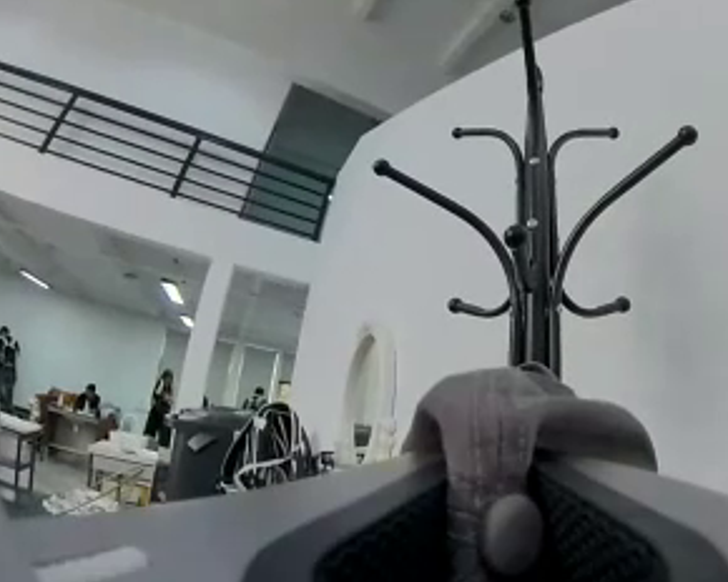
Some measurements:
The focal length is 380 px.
[request] Given the spot at pixel (239, 189) and the spot at pixel (691, 329), return the one farther from the camera.
[reply] My answer is the spot at pixel (239, 189).
[request] How much distance separates the camera from the spot at pixel (721, 232)? (Unit: cm)
[reply] Close to 38.6 centimeters.
[request] Which has the lower depth value, the spot at pixel (586, 334) or the spot at pixel (222, 244)?
[reply] It's the spot at pixel (586, 334).
[request] State how much farther from the camera the spot at pixel (244, 171) is than the spot at pixel (546, 339). (Unit: cm)
[reply] The spot at pixel (244, 171) is farther by 410.6 centimeters.
[request] Tell me how far it is between the spot at pixel (586, 334) and the spot at pixel (691, 329). (Unit: cm)
[reply] I'd say 21.3 centimeters.
